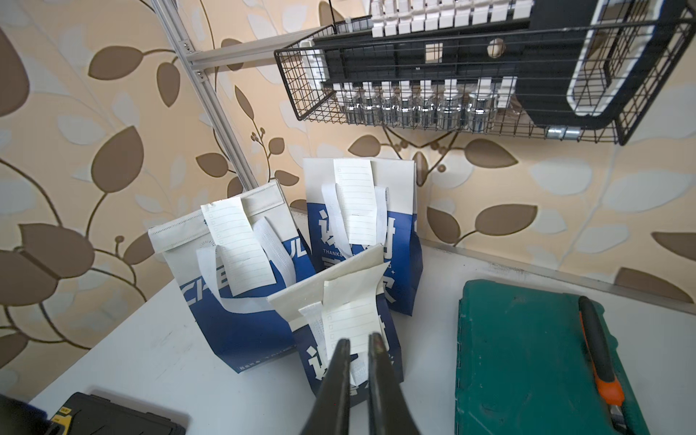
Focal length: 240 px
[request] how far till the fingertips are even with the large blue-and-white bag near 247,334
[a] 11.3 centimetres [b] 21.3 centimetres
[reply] [b]
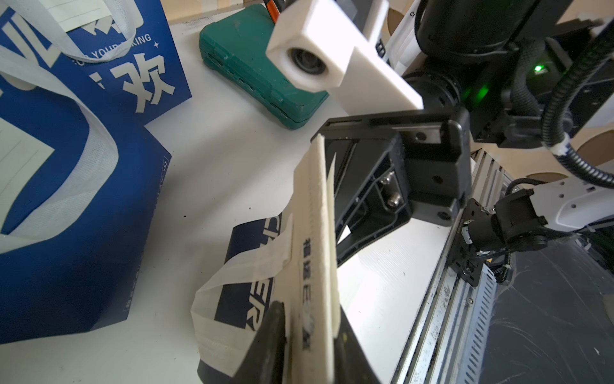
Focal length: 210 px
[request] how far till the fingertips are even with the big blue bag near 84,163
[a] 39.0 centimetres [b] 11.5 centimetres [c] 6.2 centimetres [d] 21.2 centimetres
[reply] [b]
